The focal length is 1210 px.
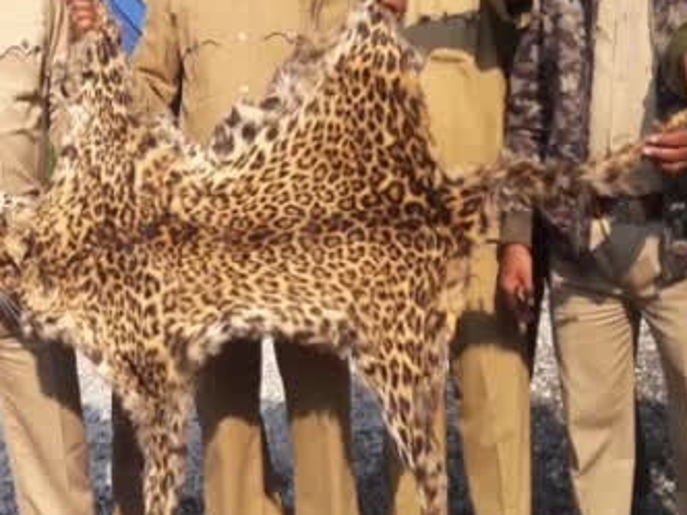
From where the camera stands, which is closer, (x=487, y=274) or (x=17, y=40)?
(x=17, y=40)

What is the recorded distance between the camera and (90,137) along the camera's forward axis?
10.0ft

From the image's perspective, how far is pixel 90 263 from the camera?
10.1 ft

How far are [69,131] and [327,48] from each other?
27.5 inches

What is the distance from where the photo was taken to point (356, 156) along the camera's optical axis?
9.95 ft

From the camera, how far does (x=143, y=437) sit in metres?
3.12

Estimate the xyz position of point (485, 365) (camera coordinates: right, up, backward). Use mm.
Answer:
(431, -328, -3816)

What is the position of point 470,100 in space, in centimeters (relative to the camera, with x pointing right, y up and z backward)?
(38, 47, -367)

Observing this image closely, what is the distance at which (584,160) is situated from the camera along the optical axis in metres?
3.44

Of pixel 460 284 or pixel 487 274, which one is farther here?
pixel 487 274

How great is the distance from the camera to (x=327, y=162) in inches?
120

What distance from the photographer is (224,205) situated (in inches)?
120

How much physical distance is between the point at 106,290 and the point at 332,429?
76 cm

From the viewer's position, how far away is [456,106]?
12.0 ft

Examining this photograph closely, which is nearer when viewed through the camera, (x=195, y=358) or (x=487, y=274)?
(x=195, y=358)

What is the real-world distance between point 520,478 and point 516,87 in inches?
47.9

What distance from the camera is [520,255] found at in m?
3.62

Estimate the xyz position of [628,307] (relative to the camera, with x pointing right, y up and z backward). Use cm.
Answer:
(81, -14, -358)

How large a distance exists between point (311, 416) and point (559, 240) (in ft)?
2.87

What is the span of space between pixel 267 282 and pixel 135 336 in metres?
0.37

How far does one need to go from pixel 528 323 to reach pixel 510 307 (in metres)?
0.10
